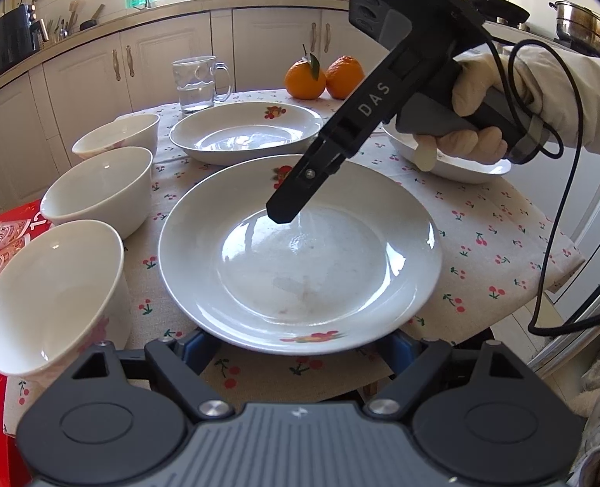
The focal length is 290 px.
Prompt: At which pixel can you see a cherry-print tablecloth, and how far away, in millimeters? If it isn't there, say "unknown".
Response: (x=477, y=242), 220 mm

